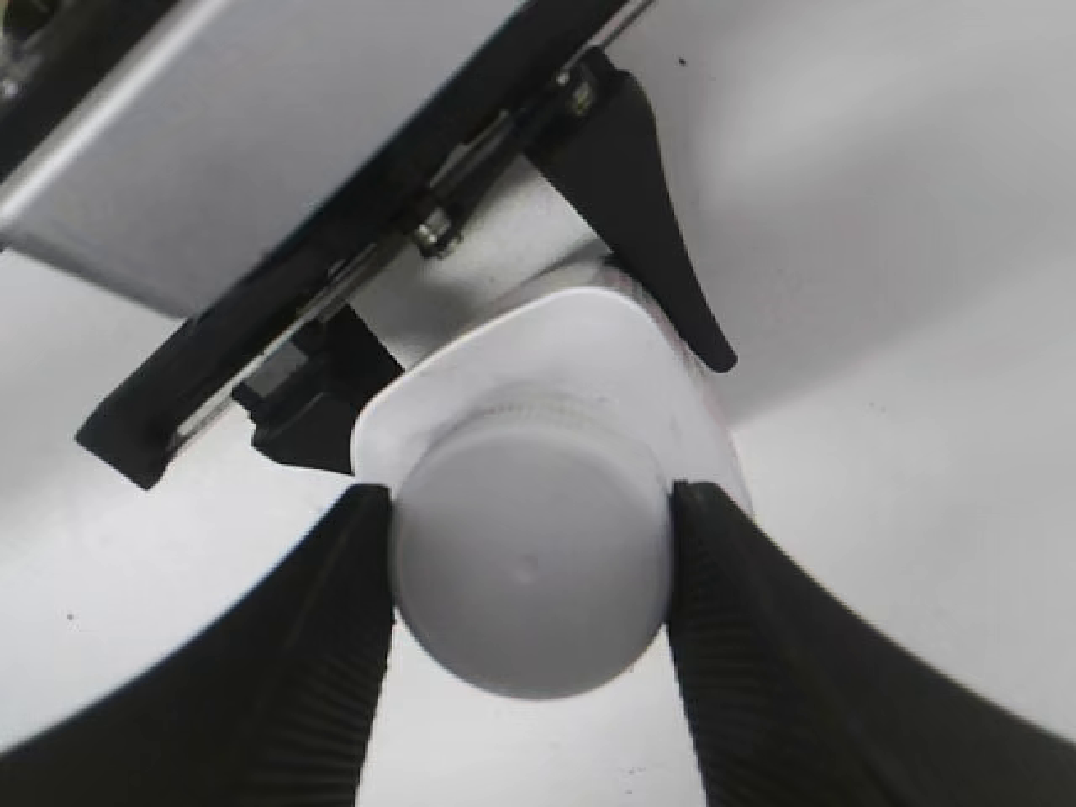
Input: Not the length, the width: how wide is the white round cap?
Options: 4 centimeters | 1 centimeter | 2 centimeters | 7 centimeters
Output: 4 centimeters
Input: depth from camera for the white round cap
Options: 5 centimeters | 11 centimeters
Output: 11 centimeters
